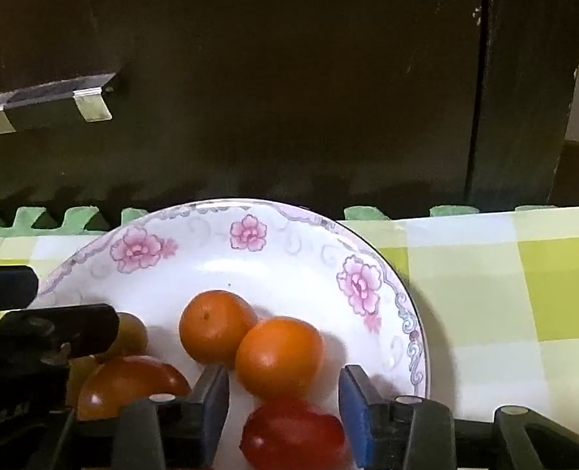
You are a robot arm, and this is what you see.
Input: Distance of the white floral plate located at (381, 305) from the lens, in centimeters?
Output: Roughly 18.6 cm from the viewpoint.
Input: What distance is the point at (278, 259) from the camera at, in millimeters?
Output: Somewhere near 225 mm.
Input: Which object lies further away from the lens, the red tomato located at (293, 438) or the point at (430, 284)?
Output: The point at (430, 284) sits farther back.
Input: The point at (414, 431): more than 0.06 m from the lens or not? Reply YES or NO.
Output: YES.
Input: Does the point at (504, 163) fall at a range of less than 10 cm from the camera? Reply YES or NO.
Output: NO.
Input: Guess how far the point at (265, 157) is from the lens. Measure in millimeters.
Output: About 258 mm from the camera.
